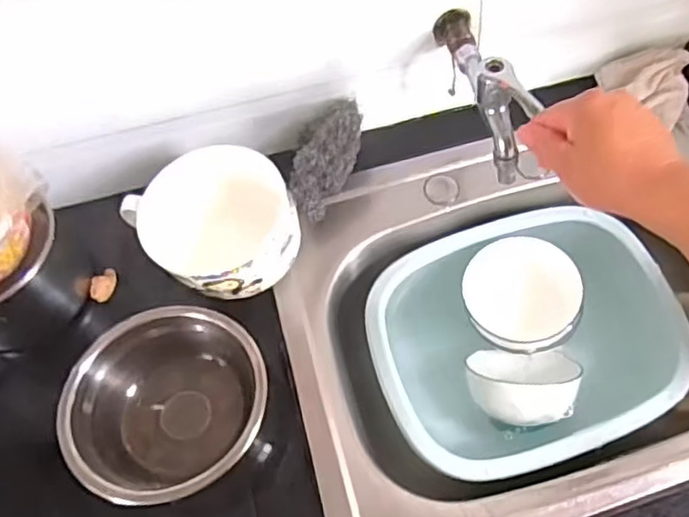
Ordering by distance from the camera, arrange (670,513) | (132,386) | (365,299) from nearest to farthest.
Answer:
(670,513) → (132,386) → (365,299)

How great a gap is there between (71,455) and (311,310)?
8.65 inches

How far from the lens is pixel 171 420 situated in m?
0.57

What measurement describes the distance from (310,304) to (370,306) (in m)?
0.06

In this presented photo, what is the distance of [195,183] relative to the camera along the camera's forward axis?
606 mm

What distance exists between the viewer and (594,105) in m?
0.40

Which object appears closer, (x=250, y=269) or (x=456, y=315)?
(x=250, y=269)

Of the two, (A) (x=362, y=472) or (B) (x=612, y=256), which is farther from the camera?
(B) (x=612, y=256)

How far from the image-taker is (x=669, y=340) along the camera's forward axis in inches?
24.01

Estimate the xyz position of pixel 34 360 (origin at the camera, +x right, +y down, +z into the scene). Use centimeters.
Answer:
(-30.0, 10.3, 68.0)

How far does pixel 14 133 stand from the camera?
1.933 ft

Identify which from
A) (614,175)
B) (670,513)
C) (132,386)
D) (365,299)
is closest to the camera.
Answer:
(614,175)

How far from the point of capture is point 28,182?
52.6cm

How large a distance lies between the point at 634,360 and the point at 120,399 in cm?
50.0

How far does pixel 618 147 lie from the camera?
0.37m

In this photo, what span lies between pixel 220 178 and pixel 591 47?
43.2cm

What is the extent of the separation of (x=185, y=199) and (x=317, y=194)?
0.12 metres

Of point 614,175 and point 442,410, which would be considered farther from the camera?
point 442,410

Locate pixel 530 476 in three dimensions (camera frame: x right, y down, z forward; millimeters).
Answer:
(167, 196, 539)

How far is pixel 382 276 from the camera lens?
643 millimetres

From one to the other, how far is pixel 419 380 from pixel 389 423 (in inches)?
2.57

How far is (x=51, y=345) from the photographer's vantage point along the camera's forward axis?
0.68 meters

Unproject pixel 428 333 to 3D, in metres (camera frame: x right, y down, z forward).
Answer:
(0.085, 0.075, 0.622)
